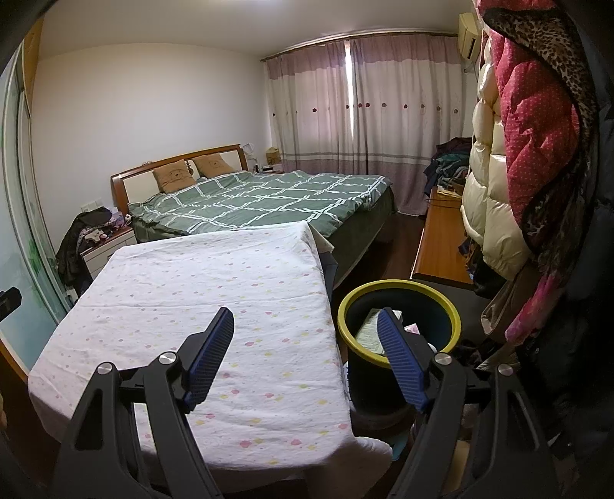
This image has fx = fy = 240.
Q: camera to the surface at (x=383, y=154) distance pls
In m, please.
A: Roughly 2.828 m from the viewpoint.
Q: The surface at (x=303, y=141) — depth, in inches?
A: Looks like 130.5 in.
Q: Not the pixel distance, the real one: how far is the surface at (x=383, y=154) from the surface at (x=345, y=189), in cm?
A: Around 146.1 cm, point to point.
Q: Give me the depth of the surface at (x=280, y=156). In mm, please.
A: Somewhere near 3610 mm.
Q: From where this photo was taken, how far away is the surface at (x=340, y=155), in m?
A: The camera is 3.129 m from the surface at (x=340, y=155).
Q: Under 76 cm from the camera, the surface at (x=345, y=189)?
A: no
